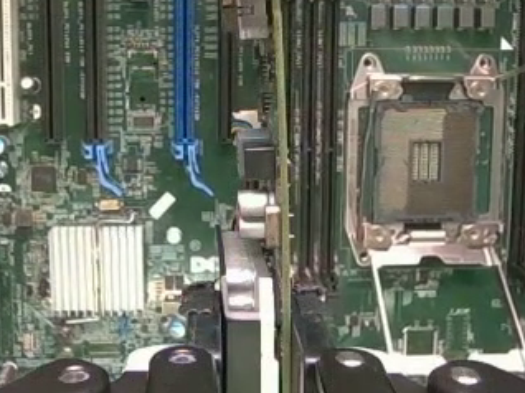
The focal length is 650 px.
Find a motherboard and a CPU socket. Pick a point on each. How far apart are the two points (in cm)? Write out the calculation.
Motherboard: at (106, 81), depth: about 30.2 cm
CPU socket: at (425, 134), depth: about 31.0 cm
Offset in the image plane: about 15.2 cm
Depth offset = 31.0 - 30.2 = 0.8 cm
Distance = sqrt(offset in the image plane^2 + depth offset^2) = sqrt(15.2^2 + 0.8^2) = 15.2 cm
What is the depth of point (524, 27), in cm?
30.5
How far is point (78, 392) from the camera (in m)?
0.096
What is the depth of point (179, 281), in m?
0.313
